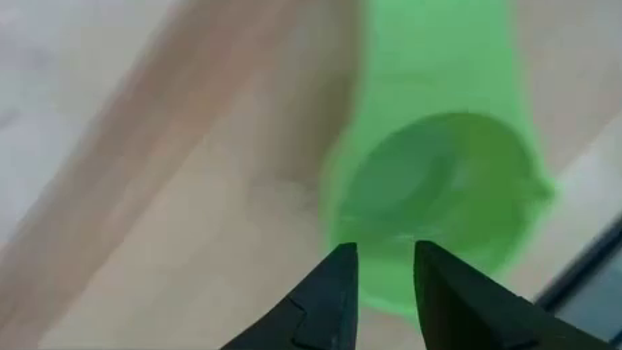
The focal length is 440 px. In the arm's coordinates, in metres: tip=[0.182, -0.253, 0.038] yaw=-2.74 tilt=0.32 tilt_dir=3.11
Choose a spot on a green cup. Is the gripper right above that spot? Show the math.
Green cup: pixel (436, 177)
Going straight down, the gripper lands at: (352, 212)
Offset right in the picture ≈ 0.027 m
Offset up in the picture ≈ 0.009 m
Picture right, in the arm's axes = (cos(yaw), sin(yaw)) = (cos(-2.74), sin(-2.74)) = (-0.920, -0.391)
Picture up, in the arm's axes = (-sin(yaw), cos(yaw)) = (0.391, -0.920)
Move = offset right × picture right + offset up × picture up = 0.027 × (-0.920, -0.391) + 0.009 × (0.391, -0.920) = (-0.021, -0.019) m
New position = tip + move = (0.182, -0.253) + (-0.021, -0.019) = (0.161, -0.272) m
Distance to move = √((-0.021)² + (-0.019)²) = 0.028 m
Lined up (within 0.02 m)? 0.028 ≥ 0.02, so no
